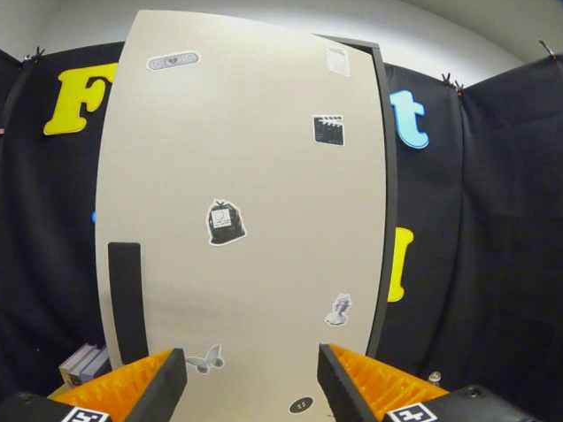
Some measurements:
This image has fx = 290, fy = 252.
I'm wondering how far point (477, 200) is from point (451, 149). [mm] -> 275 mm
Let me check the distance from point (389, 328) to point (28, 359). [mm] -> 1373 mm
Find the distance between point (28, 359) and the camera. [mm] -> 546 mm
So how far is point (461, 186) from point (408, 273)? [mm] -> 507 mm
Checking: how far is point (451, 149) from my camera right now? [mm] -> 1095 mm
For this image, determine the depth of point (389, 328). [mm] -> 1048 mm
